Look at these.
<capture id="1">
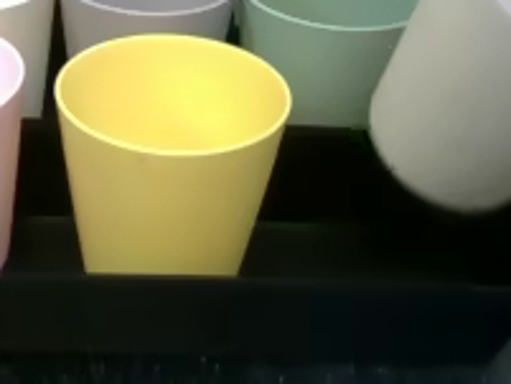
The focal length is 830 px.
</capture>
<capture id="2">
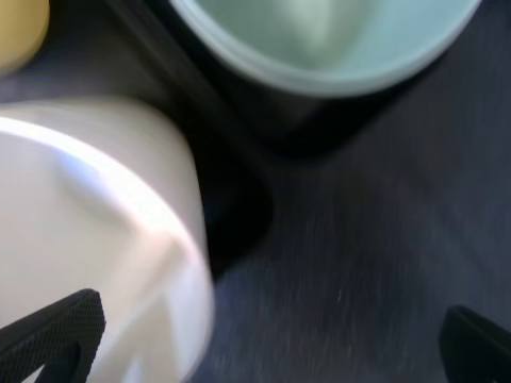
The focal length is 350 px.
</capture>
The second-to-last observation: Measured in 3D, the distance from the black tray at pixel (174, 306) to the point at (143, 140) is 70 mm.
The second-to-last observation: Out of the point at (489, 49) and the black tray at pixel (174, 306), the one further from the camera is the black tray at pixel (174, 306).
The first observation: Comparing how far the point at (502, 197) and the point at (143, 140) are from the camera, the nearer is the point at (502, 197).
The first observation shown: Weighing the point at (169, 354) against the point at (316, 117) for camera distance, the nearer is the point at (169, 354).
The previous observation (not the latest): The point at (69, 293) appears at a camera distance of 258 mm.
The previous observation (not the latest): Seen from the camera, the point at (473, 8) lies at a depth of 215 mm.
